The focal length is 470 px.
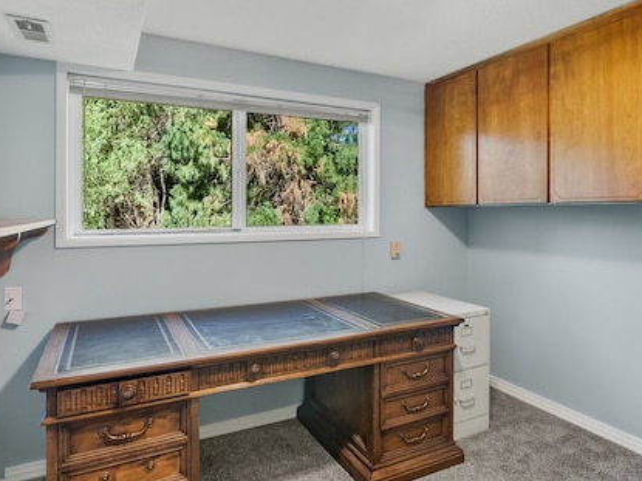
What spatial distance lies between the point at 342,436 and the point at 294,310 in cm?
72

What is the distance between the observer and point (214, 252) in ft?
9.31

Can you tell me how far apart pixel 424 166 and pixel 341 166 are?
646 mm

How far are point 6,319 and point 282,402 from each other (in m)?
1.52

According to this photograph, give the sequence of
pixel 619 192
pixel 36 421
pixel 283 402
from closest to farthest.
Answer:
pixel 619 192
pixel 36 421
pixel 283 402

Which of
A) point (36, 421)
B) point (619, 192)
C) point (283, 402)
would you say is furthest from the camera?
point (283, 402)

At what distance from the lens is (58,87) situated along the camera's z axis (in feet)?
8.16

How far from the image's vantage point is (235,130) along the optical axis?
9.67ft

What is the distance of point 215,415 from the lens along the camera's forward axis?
2.87 metres

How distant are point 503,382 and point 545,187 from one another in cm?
159

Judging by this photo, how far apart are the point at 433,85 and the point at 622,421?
245cm

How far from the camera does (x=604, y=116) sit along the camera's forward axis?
2130mm

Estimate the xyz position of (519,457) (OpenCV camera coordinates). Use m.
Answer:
(1.06, 1.15, 2.47)

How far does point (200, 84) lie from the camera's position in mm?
2751

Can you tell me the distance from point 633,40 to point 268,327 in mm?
2170

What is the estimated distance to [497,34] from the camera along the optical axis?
7.93 feet

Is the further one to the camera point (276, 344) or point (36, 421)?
point (36, 421)

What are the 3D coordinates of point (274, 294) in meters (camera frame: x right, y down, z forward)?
(-0.27, 0.33, 2.99)

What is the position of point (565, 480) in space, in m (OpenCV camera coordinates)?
(1.19, 1.16, 2.23)

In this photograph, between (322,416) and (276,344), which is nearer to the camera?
(276,344)

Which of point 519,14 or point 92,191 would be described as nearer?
point 519,14

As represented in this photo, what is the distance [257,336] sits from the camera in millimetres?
2220

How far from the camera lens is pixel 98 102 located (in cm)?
269
